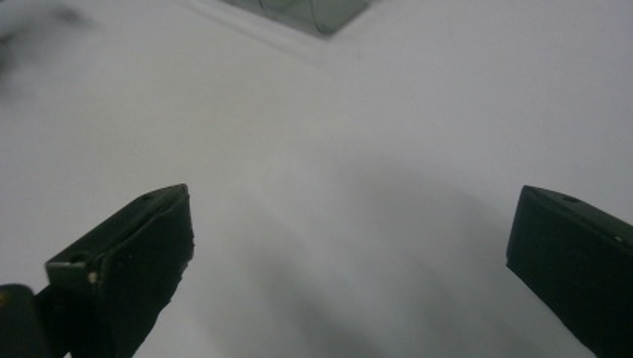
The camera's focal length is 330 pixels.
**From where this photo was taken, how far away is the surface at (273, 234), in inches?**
6.0 inches

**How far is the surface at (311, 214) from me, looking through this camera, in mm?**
154 millimetres

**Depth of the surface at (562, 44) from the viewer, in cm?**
18.5 centimetres

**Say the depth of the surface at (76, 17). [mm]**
339 millimetres

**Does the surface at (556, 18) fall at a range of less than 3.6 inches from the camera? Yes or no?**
No

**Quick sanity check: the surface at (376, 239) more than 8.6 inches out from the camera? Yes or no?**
No

